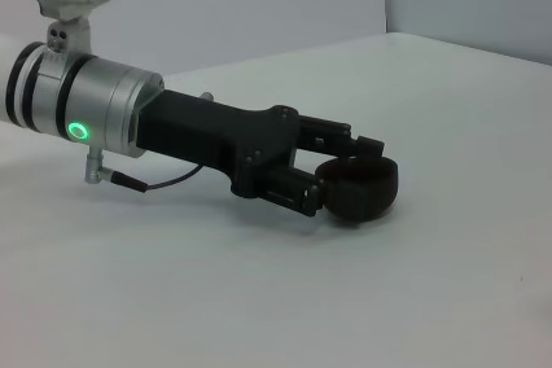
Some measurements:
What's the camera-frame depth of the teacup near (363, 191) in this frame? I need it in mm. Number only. 463
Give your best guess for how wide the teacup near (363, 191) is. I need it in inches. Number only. 1.8
